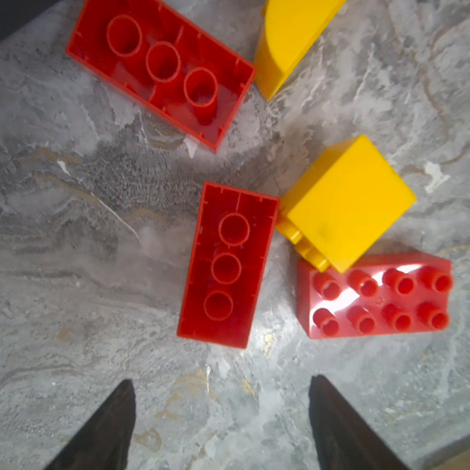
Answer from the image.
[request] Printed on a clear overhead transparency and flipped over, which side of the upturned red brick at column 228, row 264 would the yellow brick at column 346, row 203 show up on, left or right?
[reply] Left.
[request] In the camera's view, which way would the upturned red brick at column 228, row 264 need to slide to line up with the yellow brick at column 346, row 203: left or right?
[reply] Right.
